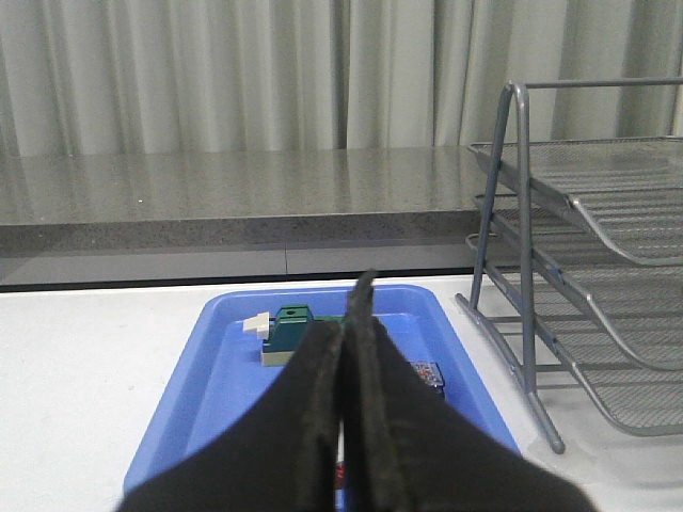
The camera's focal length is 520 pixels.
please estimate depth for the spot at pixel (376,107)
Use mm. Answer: 1290
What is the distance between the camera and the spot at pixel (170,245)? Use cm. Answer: 71.7
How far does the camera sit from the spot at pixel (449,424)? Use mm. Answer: 74
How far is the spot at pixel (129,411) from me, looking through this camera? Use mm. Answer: 465
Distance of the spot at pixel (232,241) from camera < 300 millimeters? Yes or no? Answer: no
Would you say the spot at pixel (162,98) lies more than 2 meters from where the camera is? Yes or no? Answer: no
